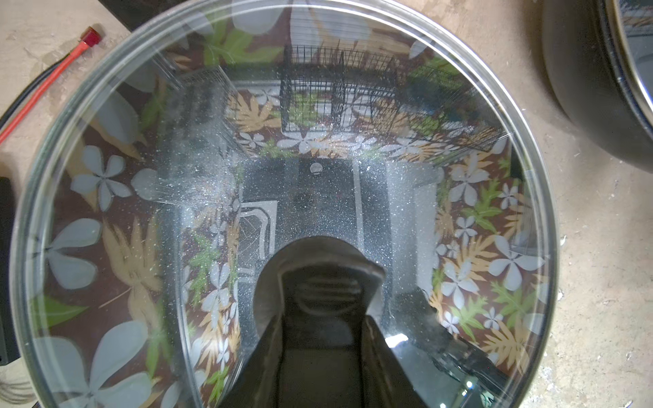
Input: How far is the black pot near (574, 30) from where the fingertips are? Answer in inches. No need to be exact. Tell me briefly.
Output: Approximately 10 inches.
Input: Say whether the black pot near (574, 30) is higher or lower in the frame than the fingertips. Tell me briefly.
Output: The black pot near (574, 30) is higher in the frame.
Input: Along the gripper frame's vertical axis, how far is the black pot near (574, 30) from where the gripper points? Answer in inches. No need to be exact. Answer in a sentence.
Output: You'd move 5 inches up.
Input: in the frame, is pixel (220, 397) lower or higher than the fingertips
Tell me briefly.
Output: Pixel (220, 397) is lower in the frame.
